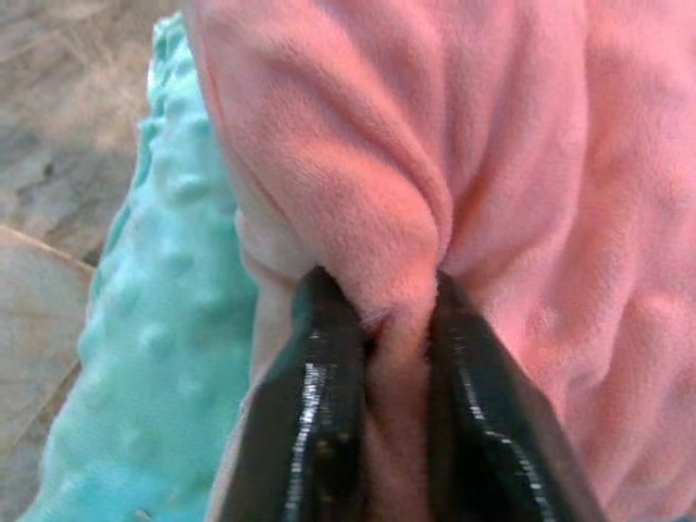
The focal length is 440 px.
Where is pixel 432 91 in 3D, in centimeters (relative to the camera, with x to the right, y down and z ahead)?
(1.5, -3.1, 8.2)

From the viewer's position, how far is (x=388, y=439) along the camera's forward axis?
71 mm

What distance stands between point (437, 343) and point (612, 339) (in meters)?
0.05

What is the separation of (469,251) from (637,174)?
4.3 cm

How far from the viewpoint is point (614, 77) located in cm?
10.2

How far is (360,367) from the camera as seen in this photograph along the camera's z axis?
6.3 cm

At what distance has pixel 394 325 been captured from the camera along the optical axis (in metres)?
0.07

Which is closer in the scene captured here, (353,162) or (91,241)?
(353,162)

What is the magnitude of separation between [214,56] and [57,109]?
2.194 ft

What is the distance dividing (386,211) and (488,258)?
0.03m

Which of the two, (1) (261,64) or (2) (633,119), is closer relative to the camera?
(1) (261,64)

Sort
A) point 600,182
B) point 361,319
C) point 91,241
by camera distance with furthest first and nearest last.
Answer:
point 91,241, point 600,182, point 361,319

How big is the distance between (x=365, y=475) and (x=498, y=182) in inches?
2.44

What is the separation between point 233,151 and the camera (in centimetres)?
8.3

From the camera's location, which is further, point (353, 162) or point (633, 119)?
point (633, 119)

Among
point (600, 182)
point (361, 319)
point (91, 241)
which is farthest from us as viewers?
point (91, 241)

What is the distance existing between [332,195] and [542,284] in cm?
5.1

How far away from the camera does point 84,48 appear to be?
2.225 ft

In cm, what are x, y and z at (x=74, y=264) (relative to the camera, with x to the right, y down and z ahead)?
(-32.1, 0.7, 50.5)

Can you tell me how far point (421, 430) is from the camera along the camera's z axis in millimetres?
71

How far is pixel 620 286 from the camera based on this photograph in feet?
0.31

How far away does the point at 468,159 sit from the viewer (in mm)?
90

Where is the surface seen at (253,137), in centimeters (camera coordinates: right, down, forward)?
(-1.8, -2.2, 8.0)
